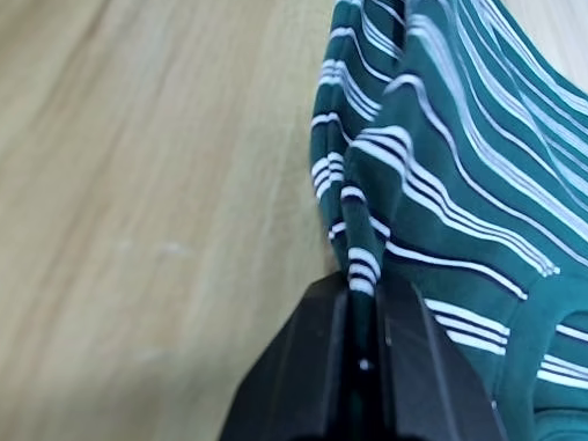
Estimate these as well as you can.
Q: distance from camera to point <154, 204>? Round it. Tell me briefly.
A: Maybe 0.10 m.
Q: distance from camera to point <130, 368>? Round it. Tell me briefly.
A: Maybe 0.09 m.
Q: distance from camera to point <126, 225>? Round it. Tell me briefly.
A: Maybe 0.10 m.
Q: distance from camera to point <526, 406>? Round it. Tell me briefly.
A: Maybe 0.11 m.
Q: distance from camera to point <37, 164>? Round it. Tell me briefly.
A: Maybe 0.10 m.
